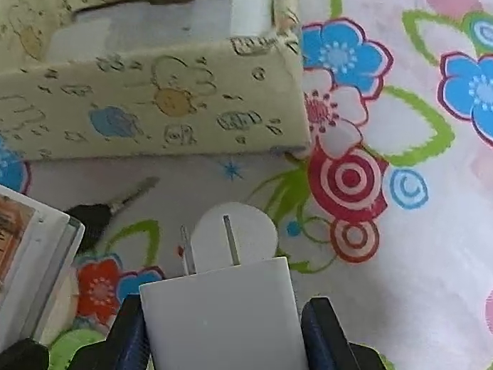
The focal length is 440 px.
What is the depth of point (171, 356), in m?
0.103
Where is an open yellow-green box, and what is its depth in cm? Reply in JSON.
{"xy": [152, 96], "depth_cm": 21.5}
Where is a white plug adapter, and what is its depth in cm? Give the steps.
Pixel: (230, 352)
Endpoints: (151, 346), (298, 317)
Size in pixels = √((298 − 151)² + (346 − 317)²) = 150 px
Actual size ≈ 3.7 cm
Depth = focal length × actual size / size in pixels = 440 × 3.7 / 150 = 10.9 cm
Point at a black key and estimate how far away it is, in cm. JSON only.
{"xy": [106, 210], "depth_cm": 27.2}
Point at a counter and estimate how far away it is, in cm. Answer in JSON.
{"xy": [478, 210], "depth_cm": 24.1}
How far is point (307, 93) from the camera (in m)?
0.291
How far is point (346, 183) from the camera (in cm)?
26.1
